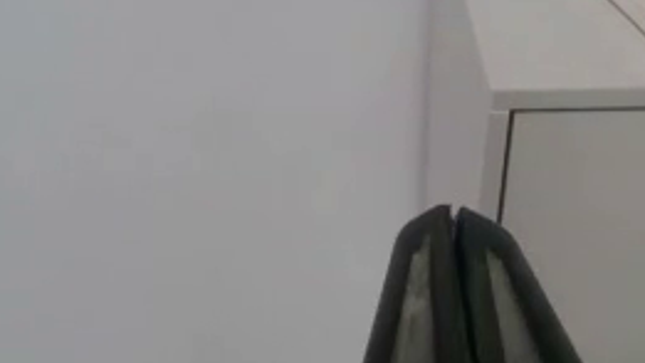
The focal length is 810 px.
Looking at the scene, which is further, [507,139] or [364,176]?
[364,176]

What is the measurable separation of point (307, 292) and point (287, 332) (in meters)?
0.052

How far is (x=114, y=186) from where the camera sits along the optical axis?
2.066 ft

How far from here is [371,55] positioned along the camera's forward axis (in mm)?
566

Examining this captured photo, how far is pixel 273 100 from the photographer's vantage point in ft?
1.928

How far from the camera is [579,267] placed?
35.3 cm

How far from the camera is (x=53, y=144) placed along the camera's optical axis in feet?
1.998

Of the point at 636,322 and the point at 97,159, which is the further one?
the point at 97,159

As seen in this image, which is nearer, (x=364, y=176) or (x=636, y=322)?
(x=636, y=322)

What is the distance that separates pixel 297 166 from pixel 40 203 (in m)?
0.200

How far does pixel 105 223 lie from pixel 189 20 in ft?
0.612

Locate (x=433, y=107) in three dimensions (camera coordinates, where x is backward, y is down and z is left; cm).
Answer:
(-53.8, -4.8, -7.2)

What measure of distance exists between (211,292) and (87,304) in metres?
0.107

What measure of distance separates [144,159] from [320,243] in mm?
151

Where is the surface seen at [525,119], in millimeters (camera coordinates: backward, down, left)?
(-308, -23, -77)

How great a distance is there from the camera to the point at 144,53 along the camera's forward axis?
22.40 inches

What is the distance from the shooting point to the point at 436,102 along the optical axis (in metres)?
0.516

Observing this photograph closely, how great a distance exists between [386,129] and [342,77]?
0.052 metres

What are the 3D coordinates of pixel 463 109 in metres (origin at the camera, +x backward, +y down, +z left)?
(-0.375, -0.032, -0.064)

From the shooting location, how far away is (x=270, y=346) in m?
0.728

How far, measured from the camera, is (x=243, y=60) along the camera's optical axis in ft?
1.875
